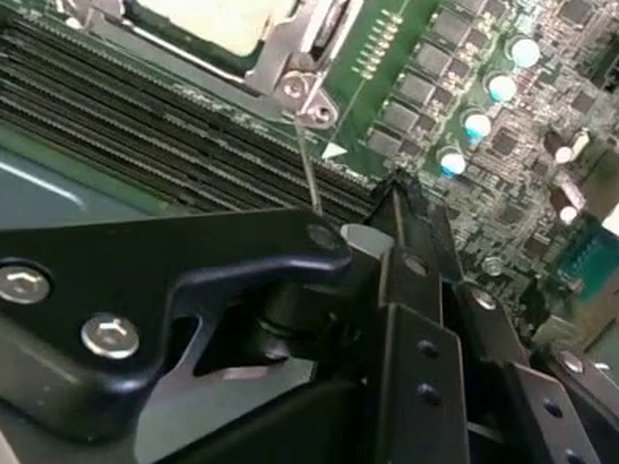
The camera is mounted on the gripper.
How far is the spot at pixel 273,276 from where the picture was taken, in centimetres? 10.5 centimetres
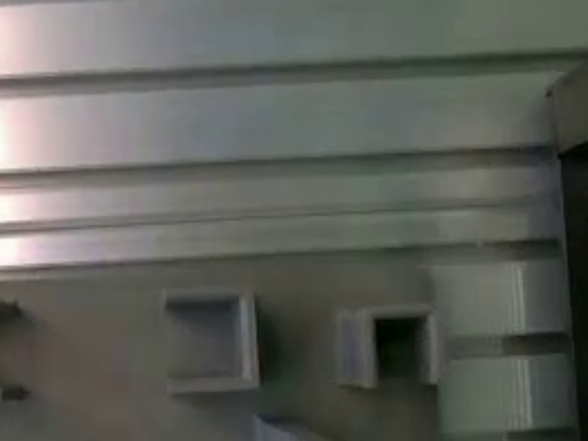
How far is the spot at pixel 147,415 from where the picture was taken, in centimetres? 35.1 centimetres
